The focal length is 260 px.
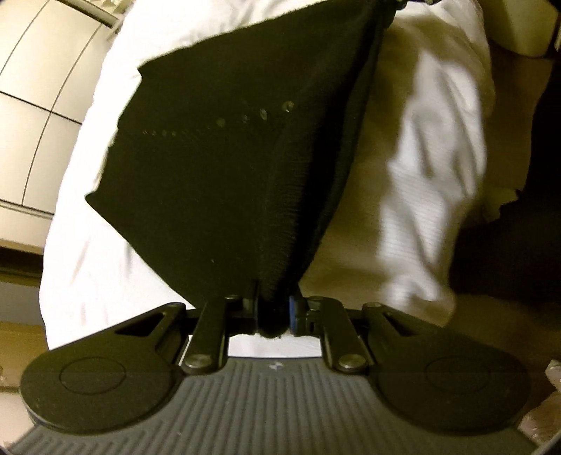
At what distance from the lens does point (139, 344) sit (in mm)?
62

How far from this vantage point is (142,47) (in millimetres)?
553

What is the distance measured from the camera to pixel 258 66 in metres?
0.272

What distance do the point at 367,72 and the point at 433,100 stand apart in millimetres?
56

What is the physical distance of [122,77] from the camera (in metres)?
0.660

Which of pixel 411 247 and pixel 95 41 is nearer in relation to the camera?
pixel 411 247

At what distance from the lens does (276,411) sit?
1.78 inches

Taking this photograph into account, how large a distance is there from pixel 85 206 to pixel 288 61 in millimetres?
632

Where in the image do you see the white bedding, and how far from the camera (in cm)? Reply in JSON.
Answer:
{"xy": [420, 174], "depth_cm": 16.0}

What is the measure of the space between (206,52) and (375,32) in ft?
1.001

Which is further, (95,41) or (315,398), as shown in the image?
(95,41)

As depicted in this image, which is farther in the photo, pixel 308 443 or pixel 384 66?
pixel 384 66

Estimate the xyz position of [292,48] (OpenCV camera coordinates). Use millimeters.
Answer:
(17, -201, 248)

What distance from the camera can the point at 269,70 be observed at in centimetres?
26.0

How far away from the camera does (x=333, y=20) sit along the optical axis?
222 millimetres

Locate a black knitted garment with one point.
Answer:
[224,168]

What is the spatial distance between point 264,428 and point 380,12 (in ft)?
0.959

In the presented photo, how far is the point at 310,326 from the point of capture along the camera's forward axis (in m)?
0.098

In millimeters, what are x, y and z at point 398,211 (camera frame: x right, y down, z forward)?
(83, -9, 164)
